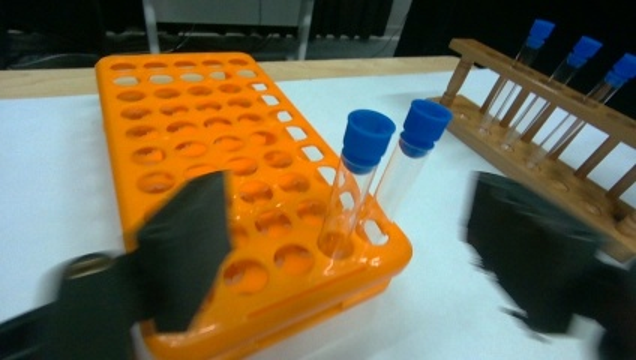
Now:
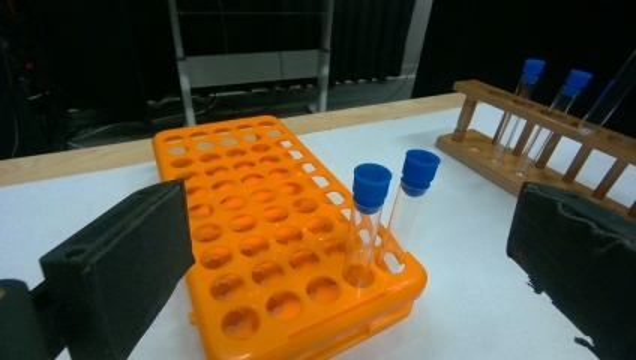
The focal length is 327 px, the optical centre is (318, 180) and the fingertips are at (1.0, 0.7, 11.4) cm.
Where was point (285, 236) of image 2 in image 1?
[252, 192]
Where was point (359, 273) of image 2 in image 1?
[337, 242]
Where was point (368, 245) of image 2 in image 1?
[350, 210]
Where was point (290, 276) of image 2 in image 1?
[255, 240]
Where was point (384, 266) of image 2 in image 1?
[365, 236]
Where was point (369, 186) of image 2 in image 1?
[366, 138]
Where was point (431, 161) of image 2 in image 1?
[440, 115]
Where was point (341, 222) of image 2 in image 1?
[318, 182]
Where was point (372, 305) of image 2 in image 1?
[350, 280]
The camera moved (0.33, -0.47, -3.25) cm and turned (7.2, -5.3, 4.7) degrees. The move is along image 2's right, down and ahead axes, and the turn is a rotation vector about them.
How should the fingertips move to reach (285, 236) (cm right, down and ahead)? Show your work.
Same point in image 1: (252, 192)
Lens distortion: small
With the camera's turn undone = (252, 192) rotated by (-7.2, 5.3, -4.7) degrees = (285, 237)
Shift in y = 237 − 236 = 1 px, too small to triangulate
Estimated depth ≈ 20.9 cm
Right of the camera = (x − centre x) × depth ÷ focal length = (285 − 318) × 20.9 ÷ 327 = -2.1 cm
Down from the camera = (y − centre y) × depth ÷ focal length = (236 − 180) × 20.9 ÷ 327 = 3.6 cm
Offset = (right, down, depth) − fingertips = (-2.1, 3.6, 20.9) − (1.0, 0.7, 11.4) = (-3.1, 2.9, 9.5) cm
Between the fingers? no
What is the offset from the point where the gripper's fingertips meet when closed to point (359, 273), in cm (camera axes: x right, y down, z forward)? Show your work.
Same point in image 1: (337, 242)
Lens distortion: small
With the camera's turn undone = (337, 242) rotated by (-7.2, 5.3, -4.7) degrees = (376, 284)
Shift in x = 376 − 359 = 17 px
Pixels from centre = 376 − 318 = 58 px
Depth = (focal length × move right − pixels from centre × move ahead) ÷ shift = (327 × 0.33 − 58 × (-3.25)) ÷ 17 = (107.91 − (-188.5)) ÷ 17 = 296.41 ÷ 17 = 17.4 cm
Right of the camera = (x − centre x) × depth ÷ focal length = (359 − 318) × 17.4 ÷ 327 = 2.2 cm
Down from the camera = (y − centre y) × depth ÷ focal length = (273 − 180) × 17.4 ÷ 327 = 4.9 cm
Offset = (right, down, depth) − fingertips = (2.2, 4.9, 17.4) − (1.0, 0.7, 11.4) = (1.2, 4.2, 6.0) cm
Between the fingers? no
